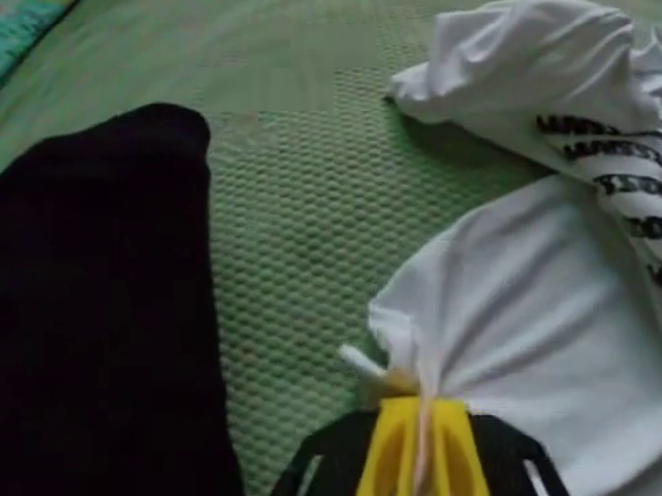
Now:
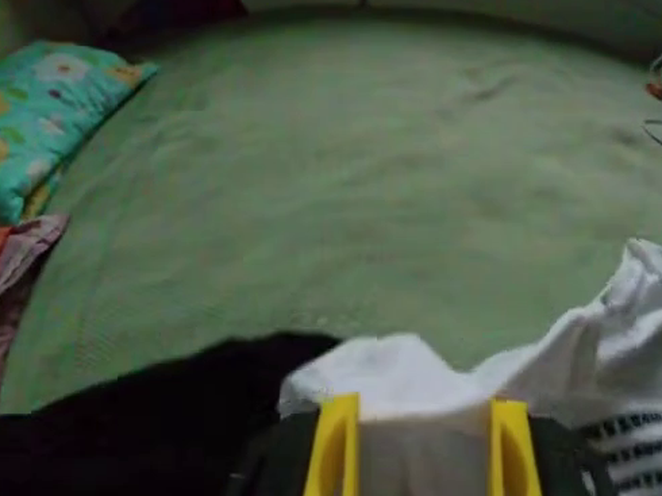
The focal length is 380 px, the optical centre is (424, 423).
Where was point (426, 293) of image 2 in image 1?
[347, 89]
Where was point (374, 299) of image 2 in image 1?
[280, 102]
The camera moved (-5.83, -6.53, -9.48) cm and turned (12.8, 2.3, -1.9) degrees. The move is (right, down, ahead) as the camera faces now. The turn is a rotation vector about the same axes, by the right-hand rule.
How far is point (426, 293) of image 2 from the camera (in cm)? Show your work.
Same point in image 1: (347, 89)
Lens distortion: too large to triangulate
Estimated depth ≈ 34.2 cm
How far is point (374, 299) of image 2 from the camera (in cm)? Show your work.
Same point in image 1: (280, 102)
Lens distortion: too large to triangulate
Estimated depth ≈ 33.4 cm
